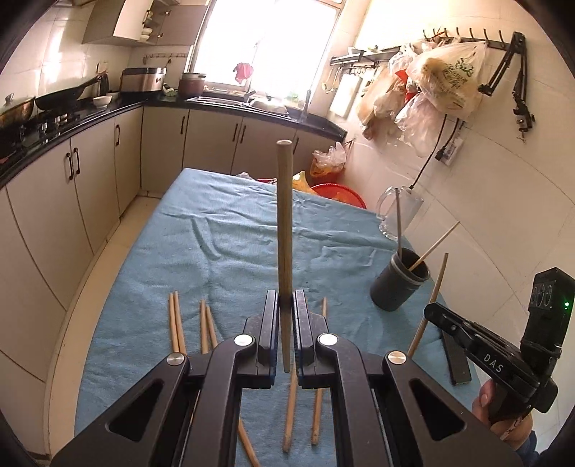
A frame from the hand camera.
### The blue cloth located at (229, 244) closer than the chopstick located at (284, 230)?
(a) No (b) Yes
a

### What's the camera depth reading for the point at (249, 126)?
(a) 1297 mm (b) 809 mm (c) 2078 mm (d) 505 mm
a

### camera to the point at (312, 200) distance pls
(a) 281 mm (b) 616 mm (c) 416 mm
b

